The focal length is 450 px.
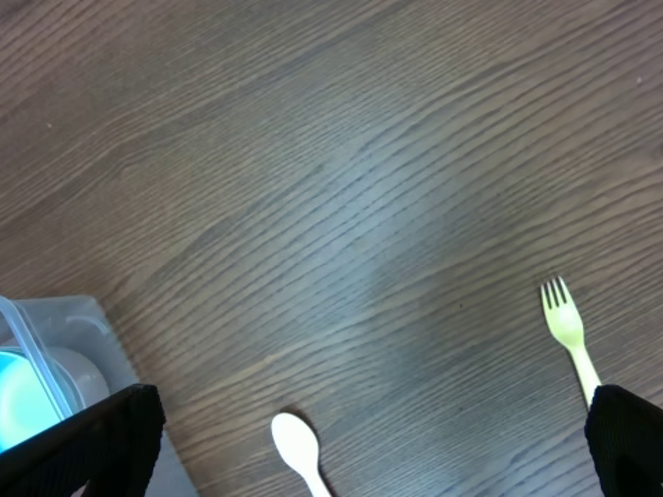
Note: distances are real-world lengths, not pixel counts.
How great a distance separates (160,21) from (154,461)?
15.62 inches

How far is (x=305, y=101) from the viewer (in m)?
0.375

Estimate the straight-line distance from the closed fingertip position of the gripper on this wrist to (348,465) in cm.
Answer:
31.6

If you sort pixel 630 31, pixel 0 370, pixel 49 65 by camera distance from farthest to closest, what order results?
pixel 49 65, pixel 0 370, pixel 630 31

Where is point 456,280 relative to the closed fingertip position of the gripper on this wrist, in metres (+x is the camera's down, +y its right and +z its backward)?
(-0.008, 0.094, -0.262)

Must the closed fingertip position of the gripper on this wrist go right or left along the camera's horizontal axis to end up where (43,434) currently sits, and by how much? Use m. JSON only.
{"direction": "left", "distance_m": 0.053}

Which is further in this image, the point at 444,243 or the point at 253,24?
the point at 253,24

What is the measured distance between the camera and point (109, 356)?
0.403m

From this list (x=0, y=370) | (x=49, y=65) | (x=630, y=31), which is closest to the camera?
(x=630, y=31)

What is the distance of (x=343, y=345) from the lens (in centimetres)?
37.3

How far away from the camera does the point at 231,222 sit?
387 mm

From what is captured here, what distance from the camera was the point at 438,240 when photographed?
358mm

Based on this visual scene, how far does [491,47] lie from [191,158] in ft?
0.868

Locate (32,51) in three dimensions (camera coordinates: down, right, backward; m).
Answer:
(-0.174, -0.263, -0.415)

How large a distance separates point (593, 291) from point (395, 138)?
20.0cm

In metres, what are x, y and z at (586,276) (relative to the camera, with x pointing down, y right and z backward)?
(0.023, 0.203, -0.339)

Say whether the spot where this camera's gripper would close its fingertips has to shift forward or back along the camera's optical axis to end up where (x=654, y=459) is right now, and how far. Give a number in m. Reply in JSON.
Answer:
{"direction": "back", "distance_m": 0.025}

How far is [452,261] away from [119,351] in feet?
0.974

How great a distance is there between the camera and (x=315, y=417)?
0.378 metres

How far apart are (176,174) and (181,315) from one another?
12.1 centimetres

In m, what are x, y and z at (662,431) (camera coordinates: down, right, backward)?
(0.030, 0.054, -0.068)

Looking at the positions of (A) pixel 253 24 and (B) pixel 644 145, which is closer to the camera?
(B) pixel 644 145

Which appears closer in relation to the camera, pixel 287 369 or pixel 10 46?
pixel 287 369

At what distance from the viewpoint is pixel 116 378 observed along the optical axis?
1.314 feet

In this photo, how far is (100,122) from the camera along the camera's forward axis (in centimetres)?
40.5

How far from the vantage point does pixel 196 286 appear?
393 millimetres

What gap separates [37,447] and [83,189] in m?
0.390
